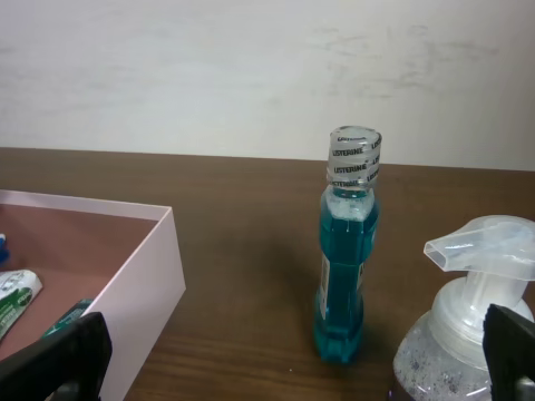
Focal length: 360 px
> Suppose a lens blur is added that grows stronger with distance from the camera. Which of the blue mouthwash bottle near (348, 202) or the small bottle near (502, 248) would be less blurred?
The small bottle
> If the camera had to face the blue mouthwash bottle near (348, 202) squarely, which way would it rotate, left or right?
Right
> Seen by the camera, which item is not farther right, the small bottle near (502, 248) or the blue mouthwash bottle near (348, 202)?
The blue mouthwash bottle
> If you set aside whichever of the blue mouthwash bottle near (348, 202) and the small bottle near (502, 248) is farther from the camera, is the blue mouthwash bottle near (348, 202) what remains?
No
